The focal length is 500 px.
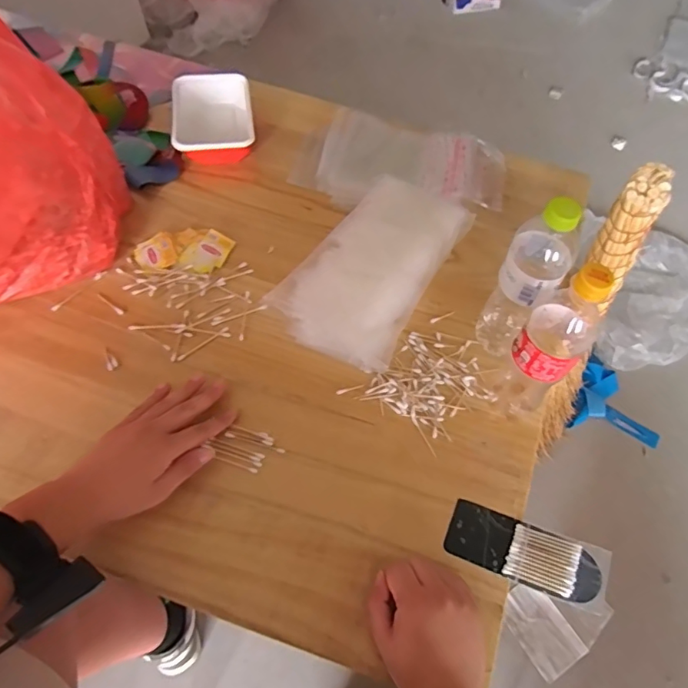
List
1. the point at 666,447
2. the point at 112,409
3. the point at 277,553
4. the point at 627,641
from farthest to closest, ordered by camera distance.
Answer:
the point at 666,447
the point at 627,641
the point at 112,409
the point at 277,553

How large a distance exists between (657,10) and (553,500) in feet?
6.180

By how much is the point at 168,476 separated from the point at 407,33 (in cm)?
182.5

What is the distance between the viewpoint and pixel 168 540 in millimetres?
510

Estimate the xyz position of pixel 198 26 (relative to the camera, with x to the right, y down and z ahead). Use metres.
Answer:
(-0.455, -1.006, 1.724)

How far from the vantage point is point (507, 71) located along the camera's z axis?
1720mm

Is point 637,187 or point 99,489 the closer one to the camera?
point 637,187

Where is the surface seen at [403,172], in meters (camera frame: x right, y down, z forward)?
(0.091, -0.251, 0.754)

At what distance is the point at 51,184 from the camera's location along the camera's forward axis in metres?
0.608

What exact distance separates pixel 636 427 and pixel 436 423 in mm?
741

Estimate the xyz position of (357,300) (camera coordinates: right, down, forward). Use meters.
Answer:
(0.019, -0.052, 0.626)

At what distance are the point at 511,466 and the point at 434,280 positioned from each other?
0.272 meters

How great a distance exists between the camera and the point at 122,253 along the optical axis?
0.702 metres

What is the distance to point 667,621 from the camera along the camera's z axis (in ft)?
2.838

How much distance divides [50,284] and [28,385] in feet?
0.430

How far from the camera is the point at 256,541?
51.1 centimetres

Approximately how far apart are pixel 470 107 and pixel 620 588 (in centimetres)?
143.3

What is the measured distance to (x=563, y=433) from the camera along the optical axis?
3.509ft

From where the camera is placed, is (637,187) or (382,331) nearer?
(637,187)

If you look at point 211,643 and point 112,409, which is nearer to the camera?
point 112,409

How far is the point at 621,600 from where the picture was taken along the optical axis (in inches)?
35.82

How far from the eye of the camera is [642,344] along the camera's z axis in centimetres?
114.8

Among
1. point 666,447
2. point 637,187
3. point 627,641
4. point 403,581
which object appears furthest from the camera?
point 666,447
